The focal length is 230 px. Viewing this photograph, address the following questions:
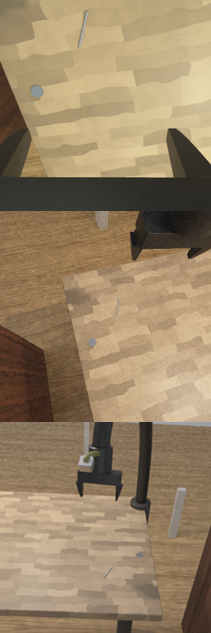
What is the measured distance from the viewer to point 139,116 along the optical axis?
44.9 cm

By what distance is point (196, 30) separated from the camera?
371 millimetres

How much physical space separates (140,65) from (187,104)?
11.7 centimetres

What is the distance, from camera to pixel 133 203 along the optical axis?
9.7cm

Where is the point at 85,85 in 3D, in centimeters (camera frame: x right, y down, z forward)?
(-3.5, -3.7, 42.6)

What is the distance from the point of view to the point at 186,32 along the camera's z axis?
0.374m

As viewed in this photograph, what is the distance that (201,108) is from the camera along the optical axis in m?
0.434

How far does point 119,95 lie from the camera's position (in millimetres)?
431

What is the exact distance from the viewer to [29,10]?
373 mm

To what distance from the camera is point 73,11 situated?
14.56 inches

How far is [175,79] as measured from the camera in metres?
0.411

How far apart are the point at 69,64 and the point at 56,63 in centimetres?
2.3

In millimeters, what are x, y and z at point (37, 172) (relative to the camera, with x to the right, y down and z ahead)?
(-508, 506, 1768)

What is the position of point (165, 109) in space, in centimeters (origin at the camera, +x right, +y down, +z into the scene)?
(11.4, 0.8, 43.9)
